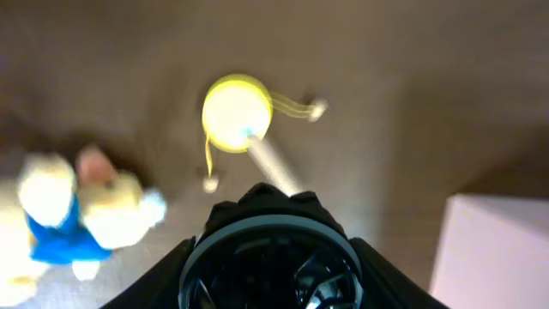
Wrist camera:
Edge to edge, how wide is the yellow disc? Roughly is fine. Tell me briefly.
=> About 5 centimeters, judging by the image.
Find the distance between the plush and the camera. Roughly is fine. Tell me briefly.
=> Depth: 17 centimeters.
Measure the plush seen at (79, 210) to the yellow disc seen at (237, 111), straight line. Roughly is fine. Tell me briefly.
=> ~12 centimeters
